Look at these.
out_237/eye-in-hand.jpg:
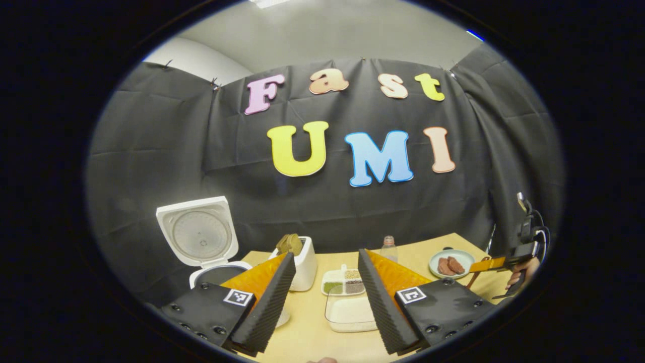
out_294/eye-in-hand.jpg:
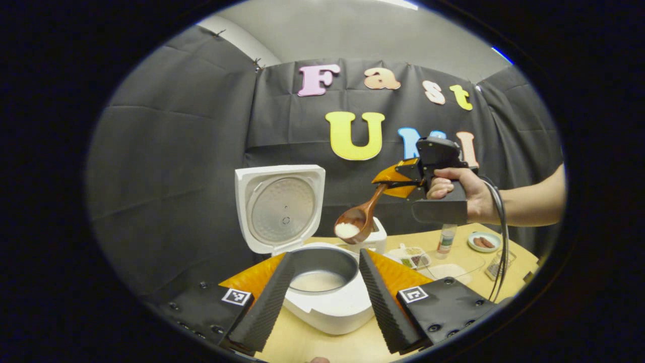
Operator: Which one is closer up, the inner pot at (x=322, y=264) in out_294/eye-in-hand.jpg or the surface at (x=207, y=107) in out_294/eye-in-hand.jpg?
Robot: inner pot at (x=322, y=264) in out_294/eye-in-hand.jpg
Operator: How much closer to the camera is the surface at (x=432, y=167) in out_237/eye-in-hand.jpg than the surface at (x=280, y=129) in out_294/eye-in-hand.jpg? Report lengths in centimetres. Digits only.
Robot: 14
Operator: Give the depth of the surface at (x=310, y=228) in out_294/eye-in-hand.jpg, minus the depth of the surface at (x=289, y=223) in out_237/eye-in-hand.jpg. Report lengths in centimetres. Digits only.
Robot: -41
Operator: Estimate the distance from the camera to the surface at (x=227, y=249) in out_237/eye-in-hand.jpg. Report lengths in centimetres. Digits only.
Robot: 48
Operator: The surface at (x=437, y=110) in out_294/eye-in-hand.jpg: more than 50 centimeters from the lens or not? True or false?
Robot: True
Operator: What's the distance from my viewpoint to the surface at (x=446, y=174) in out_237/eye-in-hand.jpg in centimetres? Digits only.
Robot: 79
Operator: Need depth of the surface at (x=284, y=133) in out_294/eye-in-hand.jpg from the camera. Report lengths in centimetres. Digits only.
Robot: 95
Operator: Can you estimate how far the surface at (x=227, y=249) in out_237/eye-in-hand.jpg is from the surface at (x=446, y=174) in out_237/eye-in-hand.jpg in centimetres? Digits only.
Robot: 122
